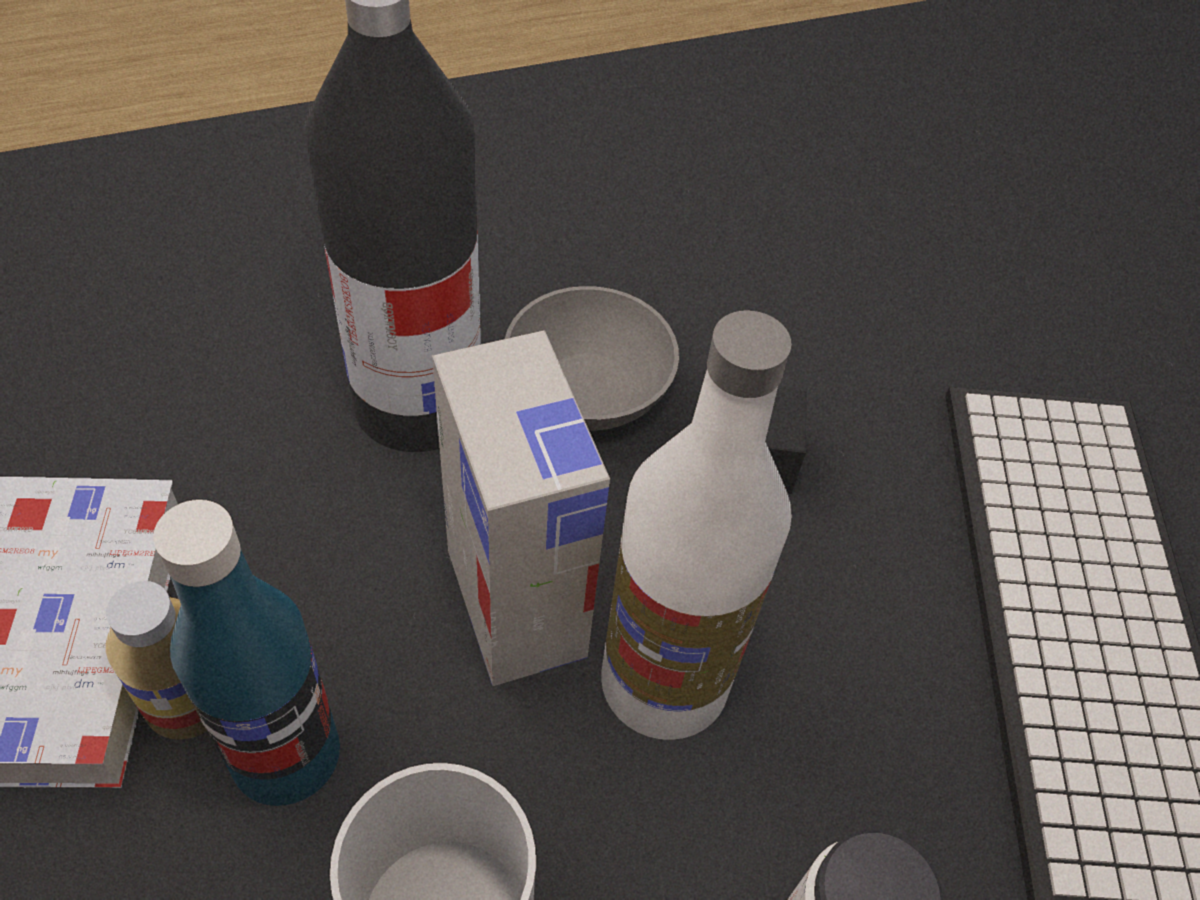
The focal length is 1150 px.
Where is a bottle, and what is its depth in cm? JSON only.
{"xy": [395, 219], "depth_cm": 59.8}
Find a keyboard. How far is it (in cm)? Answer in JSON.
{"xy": [1083, 644], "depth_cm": 69.2}
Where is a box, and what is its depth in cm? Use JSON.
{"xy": [520, 502], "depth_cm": 52.2}
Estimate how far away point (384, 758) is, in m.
0.640
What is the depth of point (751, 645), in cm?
69.6
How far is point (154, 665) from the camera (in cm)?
57.5
